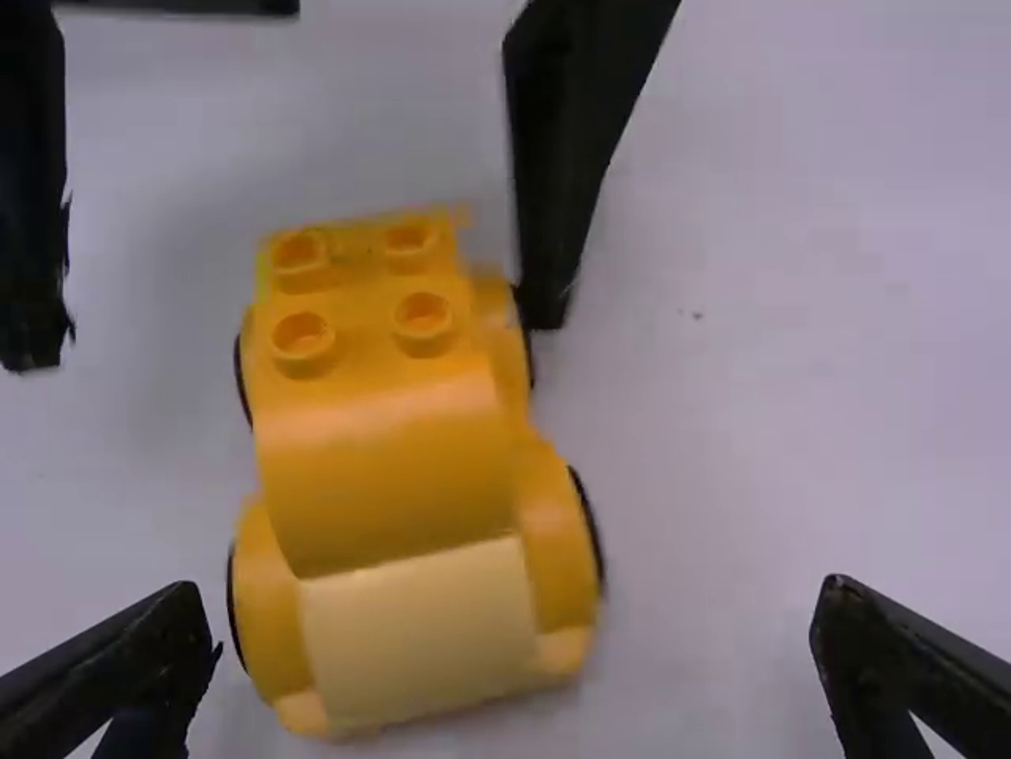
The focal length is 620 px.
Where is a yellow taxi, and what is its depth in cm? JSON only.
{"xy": [397, 490], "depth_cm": 8.2}
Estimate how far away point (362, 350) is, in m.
0.089
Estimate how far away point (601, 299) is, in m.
0.168
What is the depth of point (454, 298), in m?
0.093
